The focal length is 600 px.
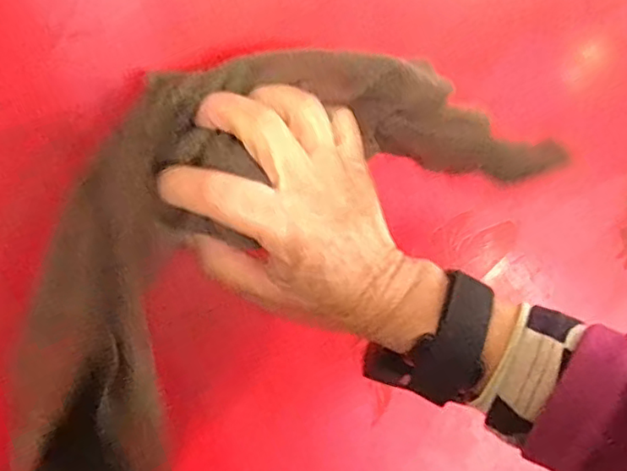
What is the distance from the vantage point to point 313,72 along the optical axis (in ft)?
0.955

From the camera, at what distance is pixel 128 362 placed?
0.271 m

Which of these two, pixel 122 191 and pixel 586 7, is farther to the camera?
pixel 586 7

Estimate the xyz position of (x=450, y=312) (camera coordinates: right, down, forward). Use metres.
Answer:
(0.067, 0.037, 0.298)

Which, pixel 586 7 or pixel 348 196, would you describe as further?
pixel 586 7

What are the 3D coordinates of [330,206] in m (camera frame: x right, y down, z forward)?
(0.008, -0.014, 0.284)

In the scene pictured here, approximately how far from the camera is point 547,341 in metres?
0.291

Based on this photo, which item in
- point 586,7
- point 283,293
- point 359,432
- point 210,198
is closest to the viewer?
point 210,198

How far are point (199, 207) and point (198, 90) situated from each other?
0.195 ft

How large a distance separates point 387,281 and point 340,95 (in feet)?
0.312

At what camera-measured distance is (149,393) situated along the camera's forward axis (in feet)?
0.915

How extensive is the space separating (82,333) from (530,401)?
20.6cm

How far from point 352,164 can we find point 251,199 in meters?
0.061

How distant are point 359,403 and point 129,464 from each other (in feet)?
0.775

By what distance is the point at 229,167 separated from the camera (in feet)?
0.904

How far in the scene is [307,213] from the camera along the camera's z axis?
0.276 m

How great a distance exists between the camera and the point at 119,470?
0.272 meters

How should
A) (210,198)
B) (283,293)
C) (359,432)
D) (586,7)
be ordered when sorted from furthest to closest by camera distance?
(586,7), (359,432), (283,293), (210,198)

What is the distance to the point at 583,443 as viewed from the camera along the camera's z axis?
0.948 ft

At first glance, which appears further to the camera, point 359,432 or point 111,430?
point 359,432

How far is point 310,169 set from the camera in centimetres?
28.1

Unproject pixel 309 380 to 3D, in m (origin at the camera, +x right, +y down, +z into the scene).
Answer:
(-0.003, 0.105, 0.444)

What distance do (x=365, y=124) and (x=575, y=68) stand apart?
3.861ft
